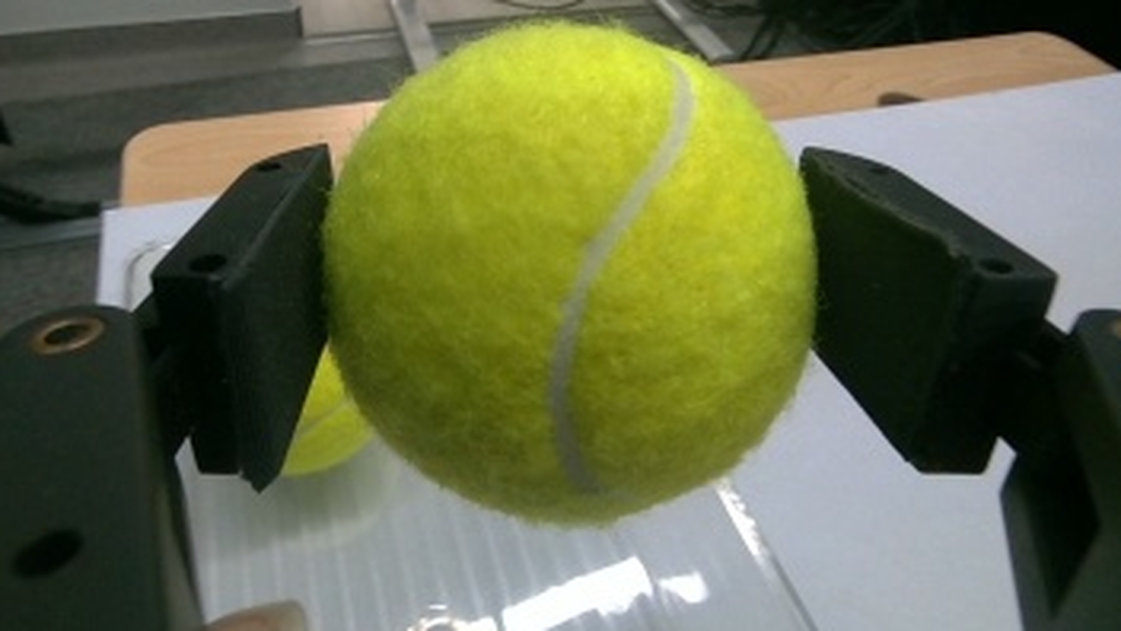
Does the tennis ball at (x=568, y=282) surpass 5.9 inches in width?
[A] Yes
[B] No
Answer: B
